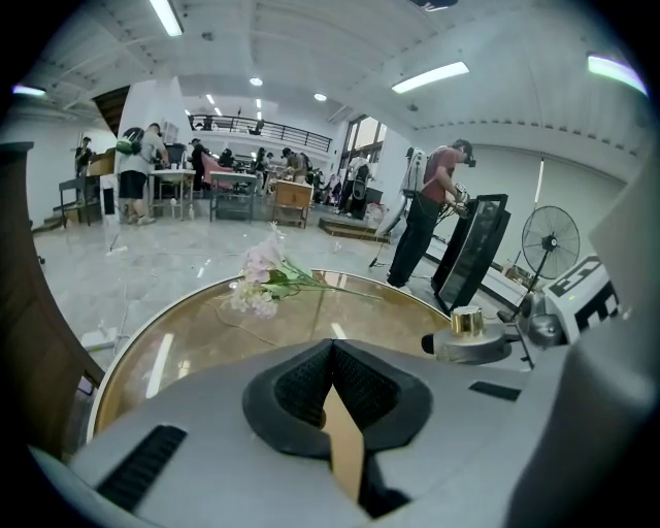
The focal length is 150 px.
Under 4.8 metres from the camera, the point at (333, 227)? yep
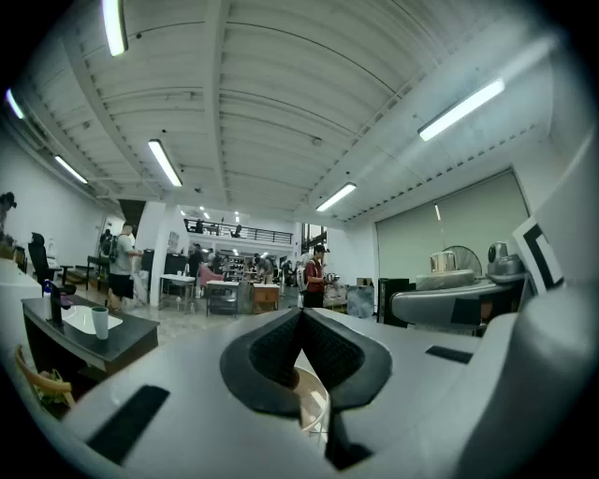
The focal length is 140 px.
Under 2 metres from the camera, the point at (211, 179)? nope
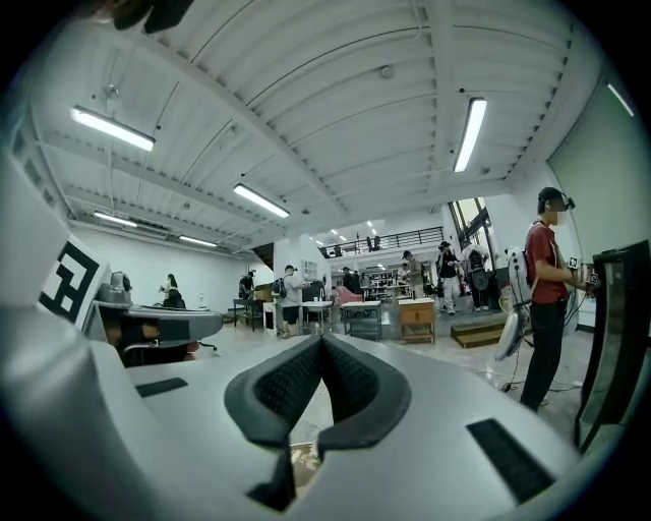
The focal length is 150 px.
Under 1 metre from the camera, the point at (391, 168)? nope
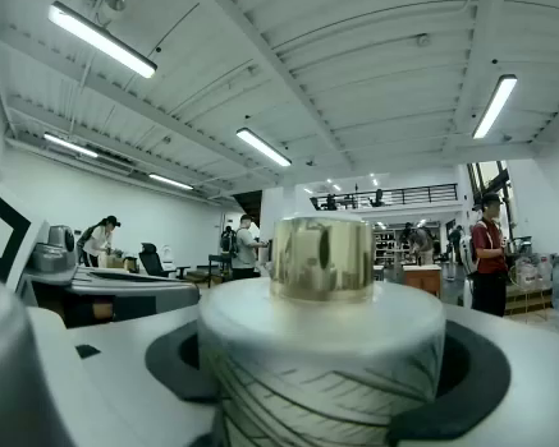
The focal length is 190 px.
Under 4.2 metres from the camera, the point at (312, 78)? yep
